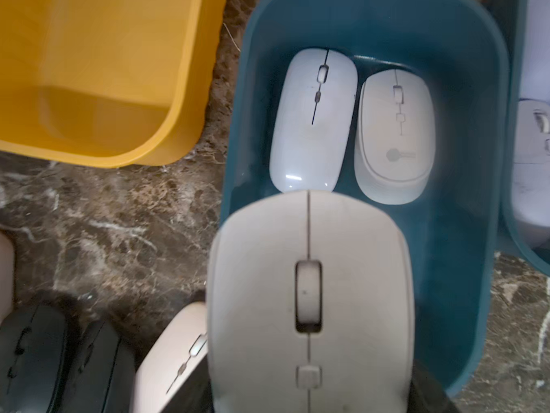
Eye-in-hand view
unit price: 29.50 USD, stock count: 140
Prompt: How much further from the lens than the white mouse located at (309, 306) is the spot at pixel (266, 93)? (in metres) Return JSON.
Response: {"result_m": 0.144}

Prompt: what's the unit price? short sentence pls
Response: The unit price is 29.50 USD.

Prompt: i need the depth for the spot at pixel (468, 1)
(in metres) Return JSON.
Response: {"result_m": 0.155}

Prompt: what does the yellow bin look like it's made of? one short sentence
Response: The yellow bin looks like it's made of plastic.

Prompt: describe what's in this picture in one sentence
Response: A light-coloured computer mouse is held close to the camera over a blue bin with two white mice in it, with a yellow bin and more mice around it on a brown marbled surface.

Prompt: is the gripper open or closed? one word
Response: Closed

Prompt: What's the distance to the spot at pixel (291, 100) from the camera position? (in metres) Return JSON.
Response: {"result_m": 0.205}

